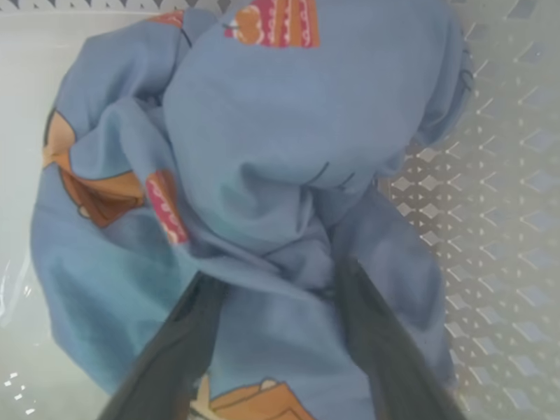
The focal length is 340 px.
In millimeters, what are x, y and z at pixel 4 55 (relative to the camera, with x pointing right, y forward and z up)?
(-106, 128, 59)

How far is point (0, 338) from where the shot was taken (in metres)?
0.159

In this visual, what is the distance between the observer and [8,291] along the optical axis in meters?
0.159

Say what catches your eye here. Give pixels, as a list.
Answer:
- cream perforated plastic basket (542, 171)
- crumpled blue orange-printed garment (277, 124)

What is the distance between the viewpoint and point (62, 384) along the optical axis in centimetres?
16.6

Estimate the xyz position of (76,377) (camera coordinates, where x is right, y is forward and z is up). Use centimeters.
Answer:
(-10.0, 16.7, -8.3)

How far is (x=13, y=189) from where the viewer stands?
154 mm

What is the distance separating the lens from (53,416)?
0.537 feet

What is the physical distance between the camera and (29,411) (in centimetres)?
16.2

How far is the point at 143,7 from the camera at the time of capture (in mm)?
118

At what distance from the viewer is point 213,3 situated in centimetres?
12.1
